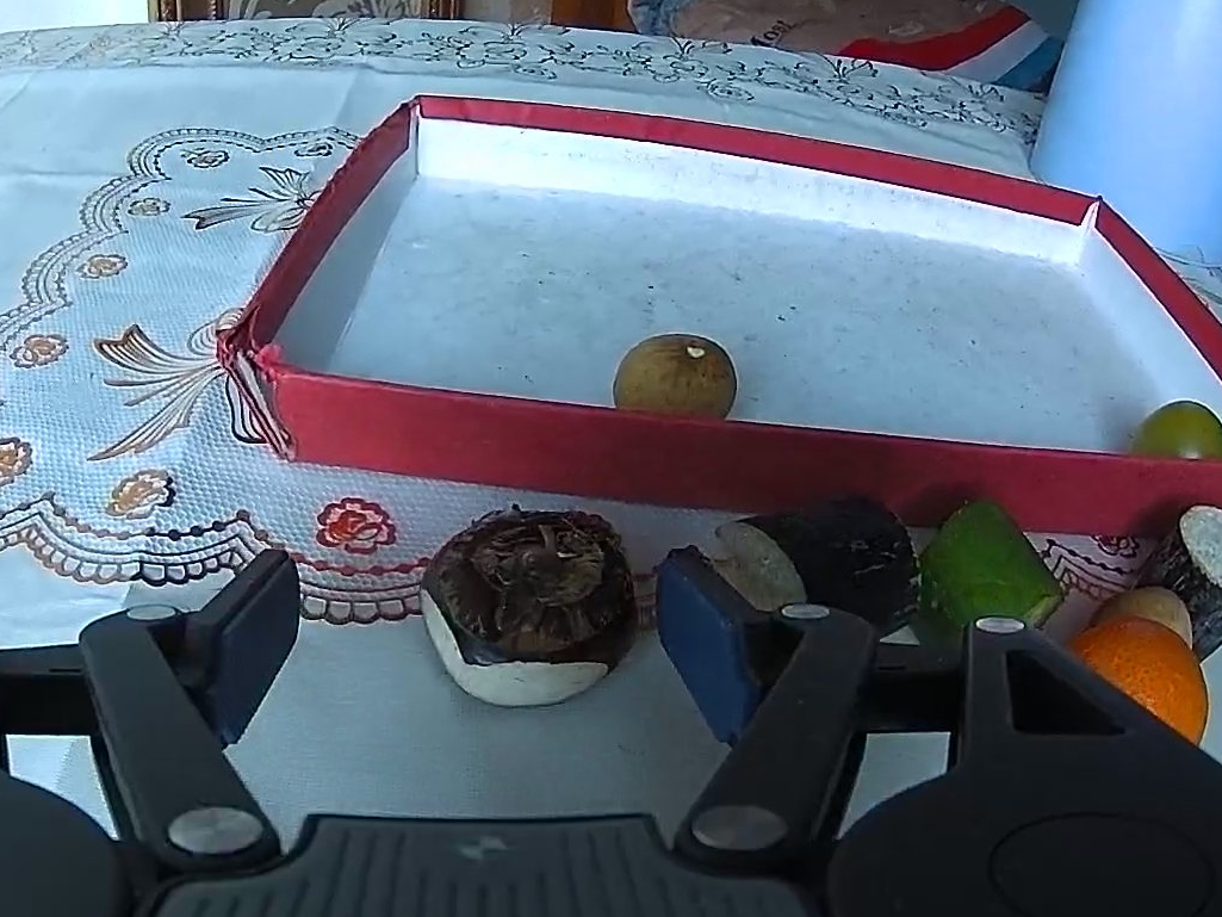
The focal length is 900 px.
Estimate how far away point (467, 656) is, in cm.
15.7
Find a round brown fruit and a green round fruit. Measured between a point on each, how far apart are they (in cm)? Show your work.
Round brown fruit: at (670, 375), depth ≈ 21.6 cm
Green round fruit: at (1180, 428), depth ≈ 19.8 cm
Offset in the image plane ≈ 15.6 cm
Depth offset = 21.6 − 19.8 = 1.8 cm
Total distance = √(offset in the image plane² + depth offset²) = √(15.6² + 1.8²) = 15.7 cm
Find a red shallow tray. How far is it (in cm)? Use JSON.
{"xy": [326, 417], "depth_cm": 20.2}
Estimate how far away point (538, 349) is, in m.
0.266
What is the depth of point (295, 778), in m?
0.147
